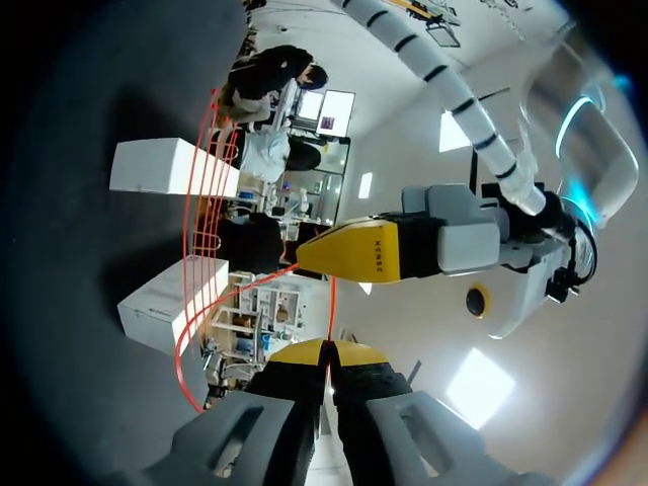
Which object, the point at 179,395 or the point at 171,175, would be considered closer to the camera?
the point at 171,175

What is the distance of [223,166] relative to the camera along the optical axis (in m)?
0.314

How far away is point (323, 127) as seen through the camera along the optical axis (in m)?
2.181

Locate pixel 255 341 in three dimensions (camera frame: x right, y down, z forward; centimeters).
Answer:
(-107.0, 136.2, 275.1)

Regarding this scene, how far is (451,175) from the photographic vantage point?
6.816 ft

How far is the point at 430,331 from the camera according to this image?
204.5cm

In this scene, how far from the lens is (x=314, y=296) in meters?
5.110

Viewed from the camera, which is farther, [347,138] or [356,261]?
[347,138]

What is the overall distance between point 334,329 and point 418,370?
11.686ft

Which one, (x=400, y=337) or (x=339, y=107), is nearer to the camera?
(x=339, y=107)

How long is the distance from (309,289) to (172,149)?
198.48 inches

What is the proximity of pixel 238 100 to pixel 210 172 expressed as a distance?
1.639m

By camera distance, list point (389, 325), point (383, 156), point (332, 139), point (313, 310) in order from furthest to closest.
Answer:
point (313, 310), point (383, 156), point (332, 139), point (389, 325)

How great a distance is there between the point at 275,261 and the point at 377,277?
4.882ft

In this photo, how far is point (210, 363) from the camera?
2.050 m

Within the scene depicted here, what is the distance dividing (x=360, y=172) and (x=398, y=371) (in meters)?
4.765

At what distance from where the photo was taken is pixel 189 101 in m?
0.272

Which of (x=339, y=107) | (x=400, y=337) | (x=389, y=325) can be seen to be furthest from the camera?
(x=389, y=325)

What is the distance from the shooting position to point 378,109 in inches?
142.45

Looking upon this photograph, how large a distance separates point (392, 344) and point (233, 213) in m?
3.017

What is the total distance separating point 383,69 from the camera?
86.18 inches

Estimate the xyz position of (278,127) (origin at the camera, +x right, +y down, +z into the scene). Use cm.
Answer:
(-48.0, -114.3, 175.6)

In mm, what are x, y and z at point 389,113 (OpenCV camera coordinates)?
(1239, -2774, 3681)
